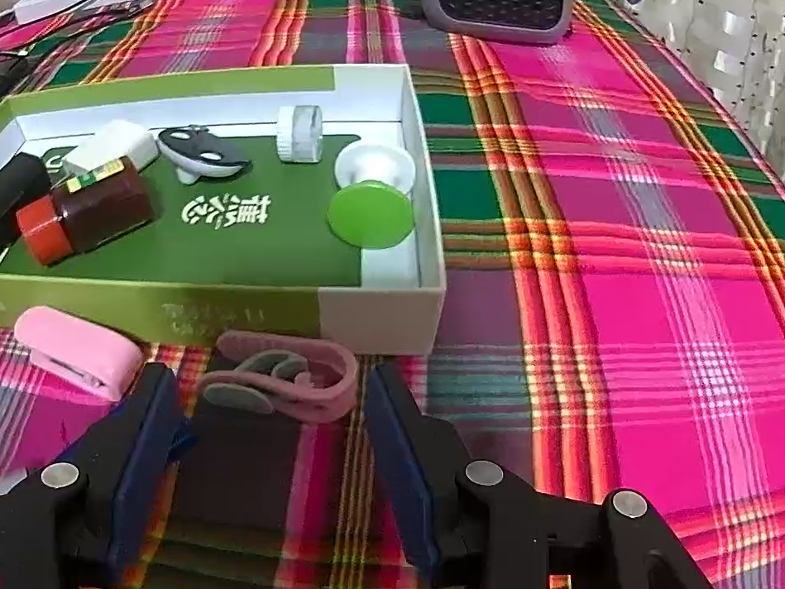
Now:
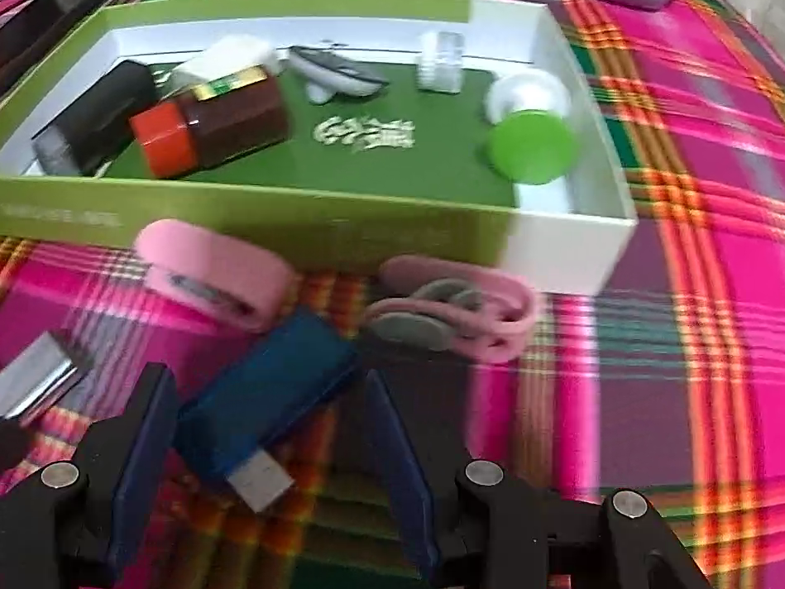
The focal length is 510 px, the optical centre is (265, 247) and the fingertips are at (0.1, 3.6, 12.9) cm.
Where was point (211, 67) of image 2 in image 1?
[93, 155]
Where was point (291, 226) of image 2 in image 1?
[141, 307]
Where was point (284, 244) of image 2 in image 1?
[135, 324]
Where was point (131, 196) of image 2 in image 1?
[12, 286]
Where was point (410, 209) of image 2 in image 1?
[235, 290]
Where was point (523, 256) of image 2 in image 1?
[339, 327]
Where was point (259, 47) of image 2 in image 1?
[136, 132]
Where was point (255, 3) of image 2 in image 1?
[138, 88]
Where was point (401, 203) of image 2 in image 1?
[215, 291]
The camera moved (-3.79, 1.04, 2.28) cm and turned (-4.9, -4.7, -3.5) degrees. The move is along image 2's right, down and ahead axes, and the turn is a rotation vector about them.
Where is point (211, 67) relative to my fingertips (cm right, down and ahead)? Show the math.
Same point in image 1: (93, 155)
Lens distortion: too large to triangulate
Depth ≈ 21.5 cm
Right of the camera ≈ -2.4 cm
Down from the camera ≈ -8.0 cm
From the fingertips = (right, down, depth) - fingertips = (-2.4, -8.0, 21.5) - (0.1, 3.6, 12.9) = (-2.5, -11.6, 8.6) cm
Between the fingers? no
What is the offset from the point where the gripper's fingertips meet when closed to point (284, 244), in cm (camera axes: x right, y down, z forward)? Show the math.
Same point in image 1: (135, 324)
Lens distortion: small
With the camera's turn undone = (135, 324) rotated by (4.9, 4.7, 3.5) degrees = (177, 272)
Parallax in x = 177 - 284 = -107 px
Pixels from centre = 177 - 265 = -88 px
Depth = (focal length * move right - pixels from centre * move ahead) / parallax = (510 * (-3.79) - (-88) * 2.28) / (-107) = (-1932.9 - (-200.64)) / (-107) = -1732.26 / (-107) = 16.2 cm
Right of the camera = (x - centre x) * depth / focal length = (284 - 265) * 16.2 / 510 = 0.6 cm
Down from the camera = (y - centre y) * depth / focal length = (244 - 247) * 16.2 / 510 = -0.1 cm
From the fingertips = (right, down, depth) - fingertips = (0.6, -0.1, 16.2) - (0.1, 3.6, 12.9) = (0.5, -3.7, 3.3) cm
Between the fingers? no
